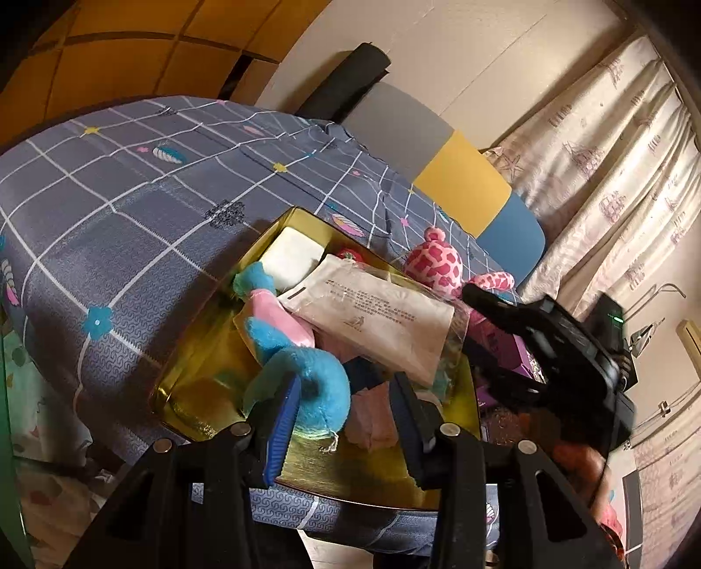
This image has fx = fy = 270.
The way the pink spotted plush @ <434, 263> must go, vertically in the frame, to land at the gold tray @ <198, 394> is down.
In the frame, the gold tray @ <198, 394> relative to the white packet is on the left.
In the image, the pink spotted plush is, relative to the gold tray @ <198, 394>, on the right.
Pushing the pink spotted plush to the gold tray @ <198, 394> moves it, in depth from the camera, closer
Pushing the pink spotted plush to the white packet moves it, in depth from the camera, closer
